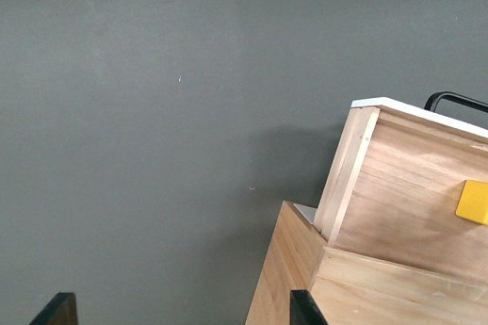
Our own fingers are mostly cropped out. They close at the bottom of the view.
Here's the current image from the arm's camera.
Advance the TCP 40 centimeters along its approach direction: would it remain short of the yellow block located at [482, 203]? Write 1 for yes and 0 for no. 0
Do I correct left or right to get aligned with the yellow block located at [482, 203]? Right.
